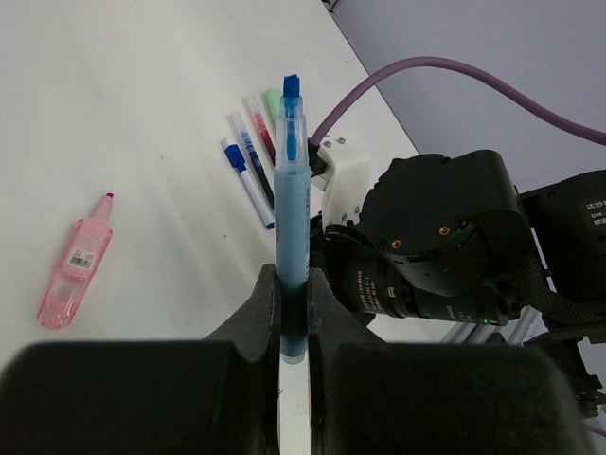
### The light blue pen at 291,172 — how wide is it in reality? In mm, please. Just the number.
10

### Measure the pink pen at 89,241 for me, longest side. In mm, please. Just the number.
114

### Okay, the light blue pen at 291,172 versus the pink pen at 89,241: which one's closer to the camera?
light blue pen

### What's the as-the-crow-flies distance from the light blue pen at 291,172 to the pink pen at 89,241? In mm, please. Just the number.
235

